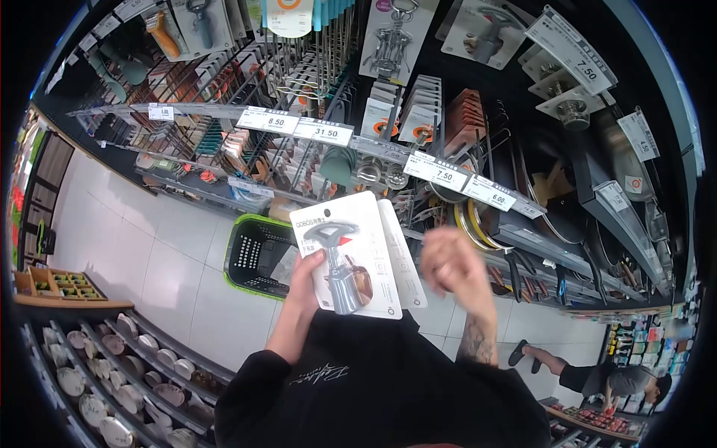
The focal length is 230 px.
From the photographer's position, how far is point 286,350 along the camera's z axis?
14.38 inches

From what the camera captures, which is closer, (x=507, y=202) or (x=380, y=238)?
(x=380, y=238)

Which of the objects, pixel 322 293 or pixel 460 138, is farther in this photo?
pixel 460 138

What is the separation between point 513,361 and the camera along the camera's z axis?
142.8 cm

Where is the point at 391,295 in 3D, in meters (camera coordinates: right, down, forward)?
(0.038, 0.083, 0.271)

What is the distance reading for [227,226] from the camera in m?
1.32

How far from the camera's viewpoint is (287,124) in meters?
0.30

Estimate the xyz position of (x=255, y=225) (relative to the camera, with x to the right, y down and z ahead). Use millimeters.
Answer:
(-594, -10, 1226)

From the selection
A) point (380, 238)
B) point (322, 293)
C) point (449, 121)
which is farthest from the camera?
point (449, 121)

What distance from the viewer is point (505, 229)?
0.47 m

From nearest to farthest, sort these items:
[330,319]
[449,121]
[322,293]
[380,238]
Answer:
[380,238], [322,293], [330,319], [449,121]

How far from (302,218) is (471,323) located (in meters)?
0.31

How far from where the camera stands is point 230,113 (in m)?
0.33

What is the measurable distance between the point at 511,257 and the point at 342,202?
651 mm

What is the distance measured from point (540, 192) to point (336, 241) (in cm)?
53.9

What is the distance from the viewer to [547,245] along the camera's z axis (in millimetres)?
466

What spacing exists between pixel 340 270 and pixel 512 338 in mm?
2128

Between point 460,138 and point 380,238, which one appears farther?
point 460,138

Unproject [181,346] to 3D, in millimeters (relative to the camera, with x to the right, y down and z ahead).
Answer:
(-1392, 928, 1220)

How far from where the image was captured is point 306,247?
0.33m

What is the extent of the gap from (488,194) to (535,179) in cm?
27.2

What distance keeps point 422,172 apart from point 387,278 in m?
0.17

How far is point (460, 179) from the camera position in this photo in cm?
33.9
